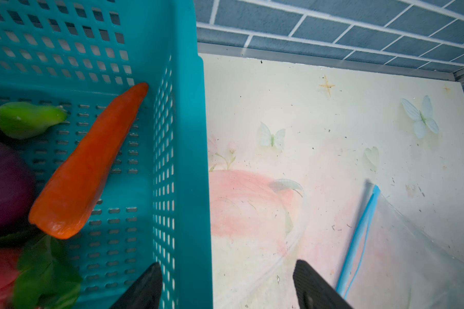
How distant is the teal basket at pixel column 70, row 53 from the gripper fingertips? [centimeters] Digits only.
19.6
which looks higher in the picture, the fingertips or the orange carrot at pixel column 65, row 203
the orange carrot at pixel column 65, row 203
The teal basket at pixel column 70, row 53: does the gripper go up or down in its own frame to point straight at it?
up
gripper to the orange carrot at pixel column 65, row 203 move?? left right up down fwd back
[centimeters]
10.5 to the left, 1.9 up and 3.1 forward
